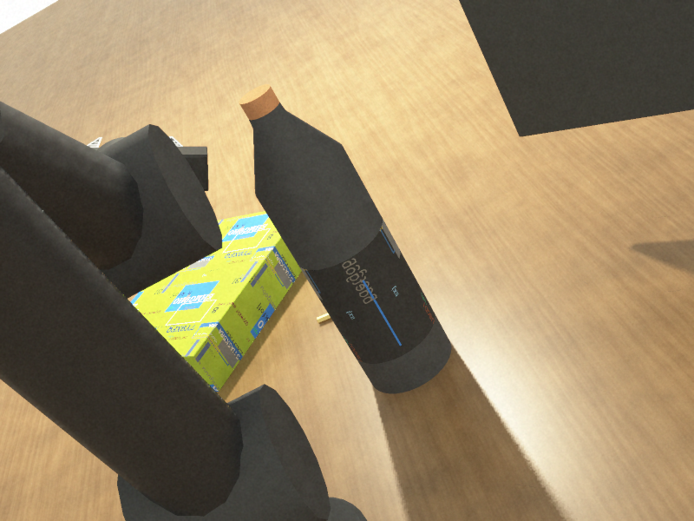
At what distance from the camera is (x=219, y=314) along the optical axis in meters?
1.083

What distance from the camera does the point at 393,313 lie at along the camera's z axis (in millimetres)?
857

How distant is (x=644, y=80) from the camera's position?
0.851 m

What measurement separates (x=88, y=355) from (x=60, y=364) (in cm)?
1.6

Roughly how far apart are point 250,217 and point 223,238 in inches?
1.83

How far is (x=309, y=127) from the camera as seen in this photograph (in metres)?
0.807

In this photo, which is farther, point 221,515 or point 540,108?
point 540,108

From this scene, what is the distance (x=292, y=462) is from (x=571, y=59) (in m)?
0.461

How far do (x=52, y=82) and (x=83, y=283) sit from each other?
2794mm

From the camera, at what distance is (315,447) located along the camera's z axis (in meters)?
0.895

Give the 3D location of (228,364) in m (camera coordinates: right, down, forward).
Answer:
(-0.134, 0.118, 1.074)

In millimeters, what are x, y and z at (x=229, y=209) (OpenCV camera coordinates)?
(-184, -80, 1482)

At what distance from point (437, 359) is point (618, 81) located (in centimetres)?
30.6

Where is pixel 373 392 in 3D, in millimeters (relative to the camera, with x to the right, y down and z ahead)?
(26, 129, 921)

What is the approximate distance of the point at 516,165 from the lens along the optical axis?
1.155 metres

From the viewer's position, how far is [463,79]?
4.783 feet

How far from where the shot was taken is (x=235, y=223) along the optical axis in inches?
50.22

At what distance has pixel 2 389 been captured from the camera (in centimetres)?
134.1

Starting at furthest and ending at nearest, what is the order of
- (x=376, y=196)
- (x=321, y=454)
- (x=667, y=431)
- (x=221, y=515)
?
(x=376, y=196), (x=321, y=454), (x=667, y=431), (x=221, y=515)

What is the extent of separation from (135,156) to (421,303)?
32.5 cm

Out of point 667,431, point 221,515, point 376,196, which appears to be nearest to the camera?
point 221,515
